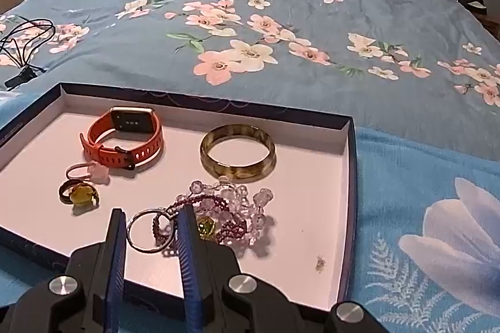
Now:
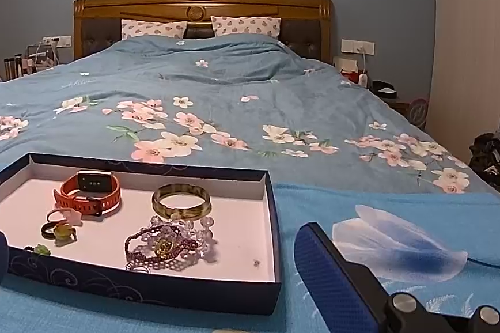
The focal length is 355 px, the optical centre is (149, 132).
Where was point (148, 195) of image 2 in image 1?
[197, 139]
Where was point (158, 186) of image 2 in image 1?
[211, 128]
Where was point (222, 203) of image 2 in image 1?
[290, 156]
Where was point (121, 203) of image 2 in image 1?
[162, 149]
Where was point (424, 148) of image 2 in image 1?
out of view
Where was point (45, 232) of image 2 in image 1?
[63, 195]
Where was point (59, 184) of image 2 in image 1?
[89, 125]
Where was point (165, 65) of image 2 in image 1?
out of view
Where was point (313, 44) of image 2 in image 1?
out of view
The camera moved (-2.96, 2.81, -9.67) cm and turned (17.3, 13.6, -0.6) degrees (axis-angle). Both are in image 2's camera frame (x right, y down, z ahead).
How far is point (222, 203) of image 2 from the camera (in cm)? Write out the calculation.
Match in image 1: (290, 156)
Lens distortion: too large to triangulate
Depth by eye ~ 37.4 cm
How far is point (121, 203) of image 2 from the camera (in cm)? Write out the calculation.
Match in image 1: (162, 149)
Lens distortion: small
Corrected for the turn = (162, 149) rotated by (-17.3, -13.6, 0.6) degrees = (73, 263)
Shift in y = 263 - 203 = 60 px
Pixels from centre = 263 - 132 = 131 px
Depth = (focal length * move down - pixels from centre * move ahead) / shift = (355 * 2.81 - 131 * (-9.67)) / 60 = (997.55 - (-1266.77)) / 60 = 2264.32 / 60 = 37.7 cm
